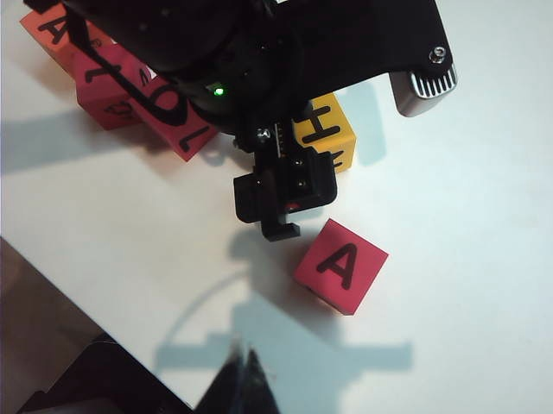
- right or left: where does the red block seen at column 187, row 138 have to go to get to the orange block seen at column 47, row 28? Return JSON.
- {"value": "left"}
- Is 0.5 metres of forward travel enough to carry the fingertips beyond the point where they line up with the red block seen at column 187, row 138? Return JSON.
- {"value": true}
